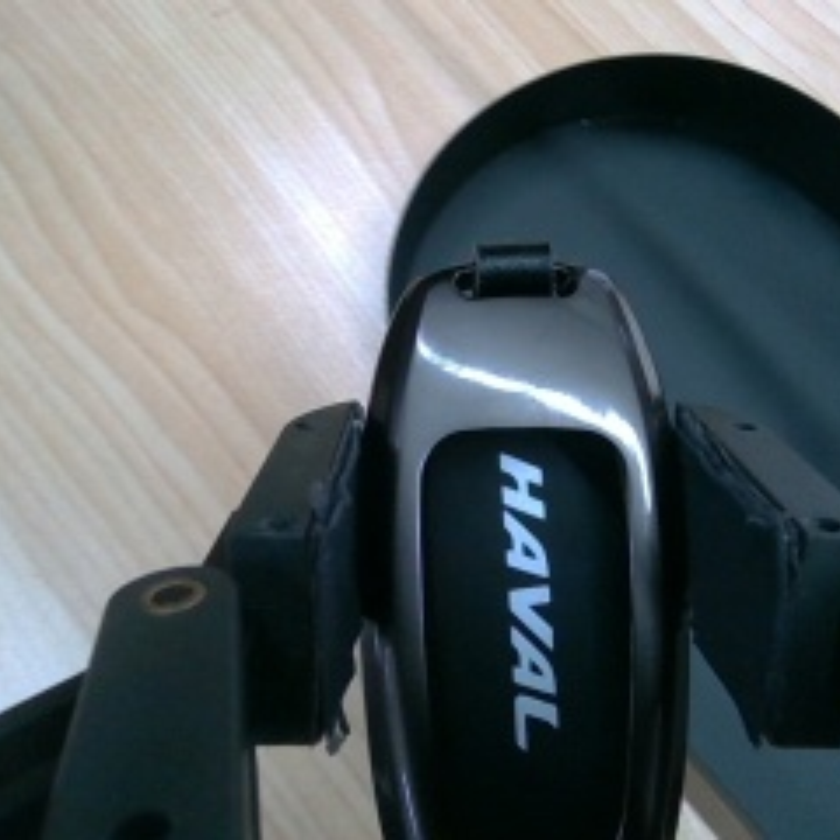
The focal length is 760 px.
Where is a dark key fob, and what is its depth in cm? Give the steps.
Pixel: (523, 642)
Edge pixels: (369, 542), (663, 542)
Apparent size = 663 - 369 = 294 px
Physical size ≈ 3.4 cm
Depth = focal length × physical size / apparent size = 760 × 3.4 / 294 = 8.8 cm
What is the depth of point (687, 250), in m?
0.242
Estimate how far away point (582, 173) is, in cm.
25.0
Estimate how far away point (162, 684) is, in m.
0.056
